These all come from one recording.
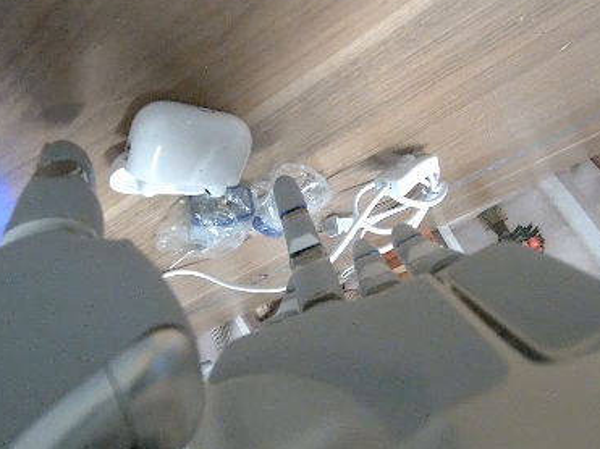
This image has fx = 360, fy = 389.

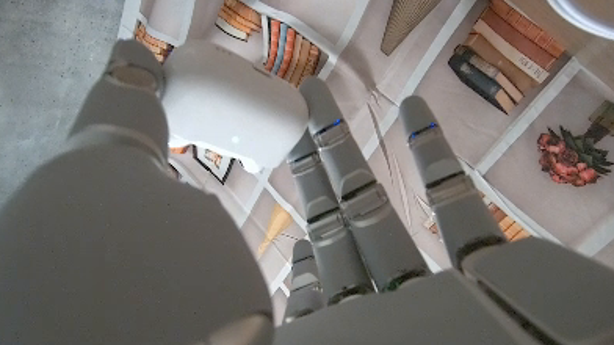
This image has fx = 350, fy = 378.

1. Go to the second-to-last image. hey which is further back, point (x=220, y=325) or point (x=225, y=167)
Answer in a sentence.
Point (x=220, y=325) is further away.
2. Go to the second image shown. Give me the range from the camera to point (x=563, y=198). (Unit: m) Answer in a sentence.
That's 0.530 m.
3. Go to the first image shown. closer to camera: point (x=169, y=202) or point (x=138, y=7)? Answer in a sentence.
Point (x=138, y=7) is the nearer one.
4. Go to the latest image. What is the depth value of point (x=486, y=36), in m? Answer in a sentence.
It's about 0.542 m away.
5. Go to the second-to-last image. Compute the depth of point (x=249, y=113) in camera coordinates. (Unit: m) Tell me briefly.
Somewhere near 0.181 m.
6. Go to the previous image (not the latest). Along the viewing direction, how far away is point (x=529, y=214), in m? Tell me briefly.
About 0.670 m from the camera.
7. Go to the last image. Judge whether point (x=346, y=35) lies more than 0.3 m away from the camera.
yes
